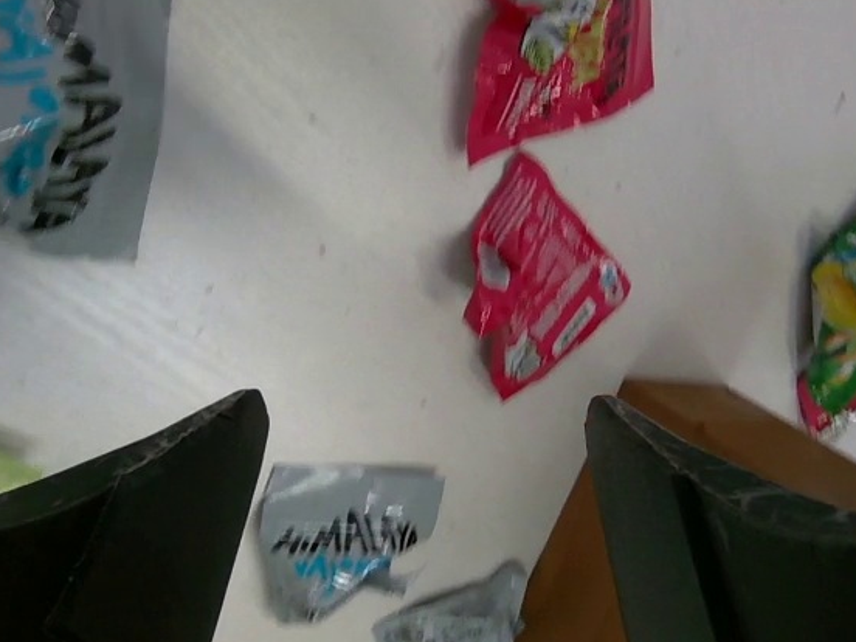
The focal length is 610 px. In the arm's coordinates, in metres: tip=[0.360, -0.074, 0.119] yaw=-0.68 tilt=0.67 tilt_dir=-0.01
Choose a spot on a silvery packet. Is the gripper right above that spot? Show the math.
Silvery packet: pixel (348, 540)
Going straight down, the gripper lands at: (287, 272)
Error right in the image ≈ 0.007 m
Error up in the image ≈ -0.128 m
Image right, in the arm's axes = (cos(yaw), sin(yaw)) = (cos(-0.68), sin(-0.68)) = (0.778, -0.629)
Image up, in the arm's axes = (-sin(yaw), cos(yaw)) = (0.629, 0.778)
Move = error right × image right + error up × image up = 0.007 × (0.778, -0.629) + (-0.128) × (0.629, 0.778) = (-0.075, -0.104) m
Target = tip + move = (0.360, -0.074) + (-0.075, -0.104) = (0.285, -0.178) m
Distance to move = √((-0.075)² + (-0.104)²) = 0.128 m
Lined up (within 0.02 m)? 0.128 ≥ 0.02, so no
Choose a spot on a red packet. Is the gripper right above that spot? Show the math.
Red packet: pixel (546, 276)
Going straight down, the gripper lands at: (287, 272)
Error right in the image ≈ 0.110 m
Error up in the image ≈ -0.019 m
Image right, in the arm's axes = (cos(yaw), sin(yaw)) = (cos(-0.68), sin(-0.68)) = (0.778, -0.629)
Image up, in the arm's axes = (-sin(yaw), cos(yaw)) = (0.629, 0.778)
Move = error right × image right + error up × image up = 0.110 × (0.778, -0.629) + (-0.019) × (0.629, 0.778) = (0.074, -0.084) m
Target = tip + move = (0.360, -0.074) + (0.074, -0.084) = (0.434, -0.158) m
Distance to move = √(0.074² + (-0.084)²) = 0.112 m
Lined up (within 0.02 m)? 0.112 ≥ 0.02, so no
